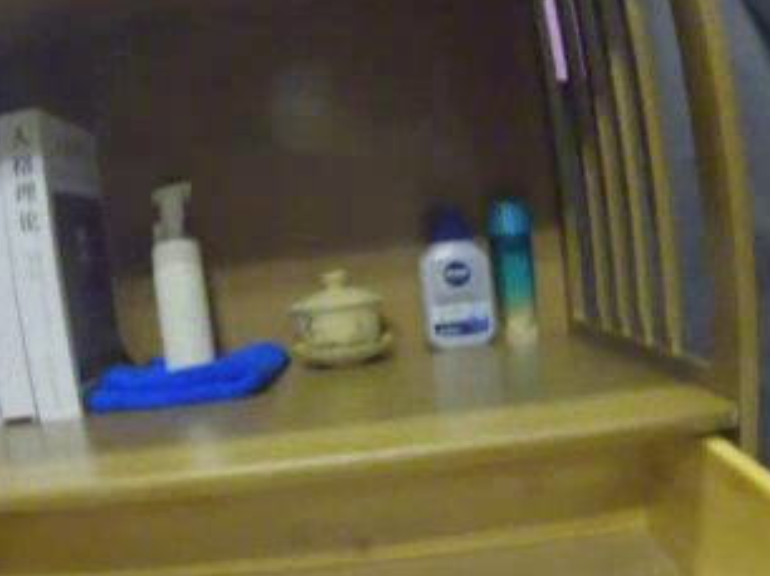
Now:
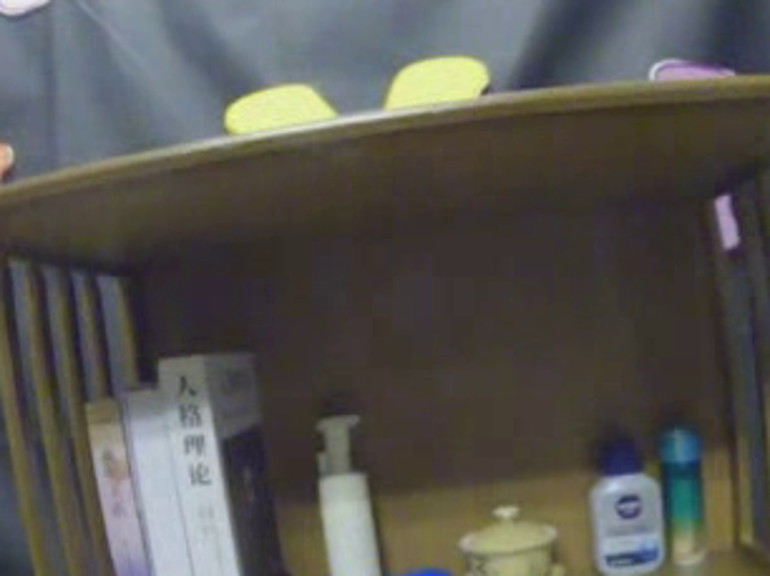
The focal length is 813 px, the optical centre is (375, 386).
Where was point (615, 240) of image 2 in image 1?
[443, 35]
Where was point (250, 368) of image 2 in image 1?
[91, 144]
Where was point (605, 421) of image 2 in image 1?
[436, 201]
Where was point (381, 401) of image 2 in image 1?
[218, 182]
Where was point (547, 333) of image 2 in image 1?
[374, 116]
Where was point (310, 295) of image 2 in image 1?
[150, 85]
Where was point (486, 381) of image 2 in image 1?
[314, 160]
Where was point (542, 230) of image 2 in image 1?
[372, 25]
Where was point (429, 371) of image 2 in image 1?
[259, 151]
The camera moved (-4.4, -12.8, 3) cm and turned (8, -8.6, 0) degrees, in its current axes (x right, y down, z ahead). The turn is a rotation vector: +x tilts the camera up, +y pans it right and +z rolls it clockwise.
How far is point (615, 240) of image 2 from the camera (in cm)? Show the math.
Same point in image 1: (443, 35)
Lens distortion: too large to triangulate
Depth ≈ 68.9 cm
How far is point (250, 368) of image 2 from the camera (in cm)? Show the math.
Same point in image 1: (91, 144)
Lens distortion: too large to triangulate
Depth ≈ 70.1 cm
